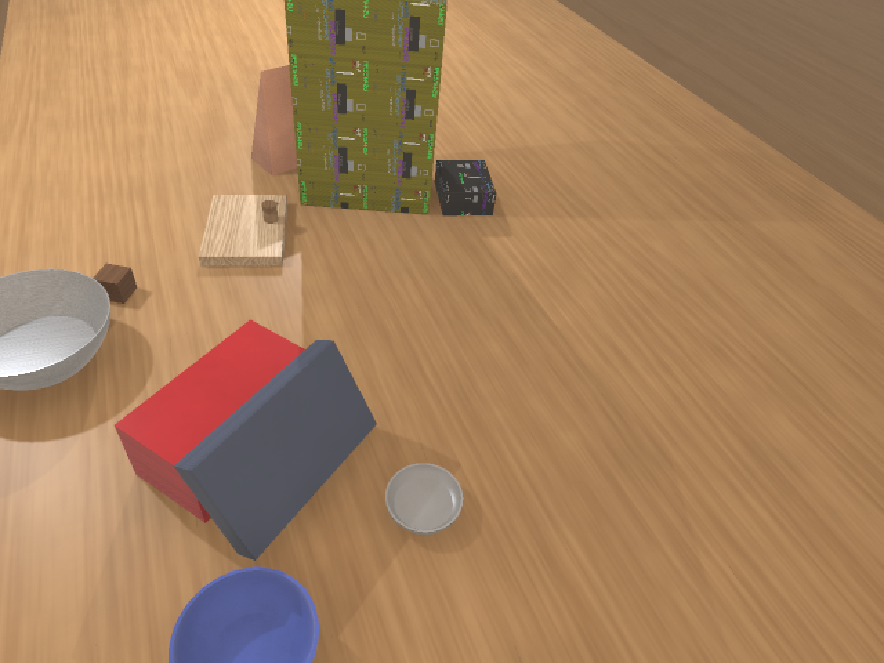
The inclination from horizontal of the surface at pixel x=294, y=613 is 47 deg.
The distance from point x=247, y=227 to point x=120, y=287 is 14.9 centimetres.
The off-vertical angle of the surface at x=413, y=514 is 90 deg.
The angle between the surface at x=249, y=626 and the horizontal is 0 deg.
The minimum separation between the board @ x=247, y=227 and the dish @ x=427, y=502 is 28.5 centimetres.
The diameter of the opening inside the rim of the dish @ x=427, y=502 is 5.5 centimetres.
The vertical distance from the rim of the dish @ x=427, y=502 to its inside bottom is 0.9 centimetres.
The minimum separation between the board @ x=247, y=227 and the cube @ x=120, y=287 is 6.4 centimetres.
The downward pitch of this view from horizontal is 44 deg.
